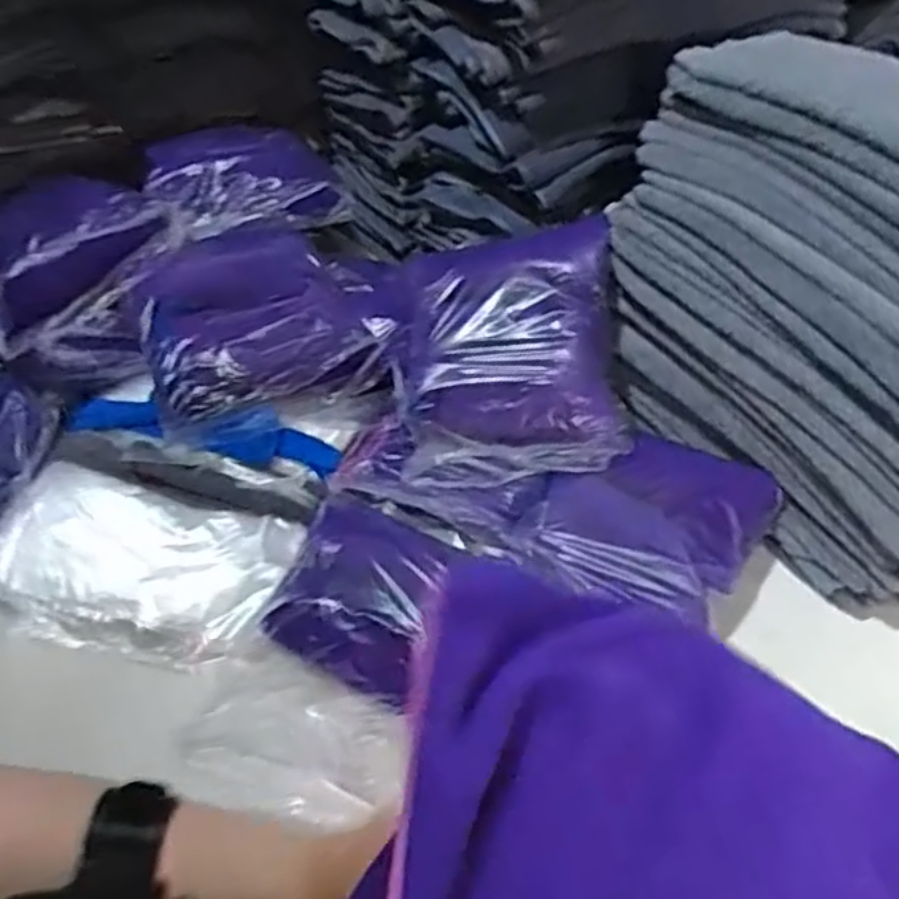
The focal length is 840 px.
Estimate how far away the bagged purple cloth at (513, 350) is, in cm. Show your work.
Endpoints: (518, 235), (516, 477)
Physical size ≈ 20.6 cm
Size in the image = √((518 - 516)² + (477 - 235)²) = 242 px
Distance = focal length × physical size / size in the image = 840 × 20.6 / 242 = 71.5 cm
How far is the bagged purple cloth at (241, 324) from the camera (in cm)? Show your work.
Endpoints: (139, 339), (361, 300)
Physical size ≈ 19.4 cm
Size in the image = √((361 - 139)² + (339 - 300)²) = 225 px
Distance = focal length × physical size / size in the image = 840 × 19.4 / 225 = 72.4 cm
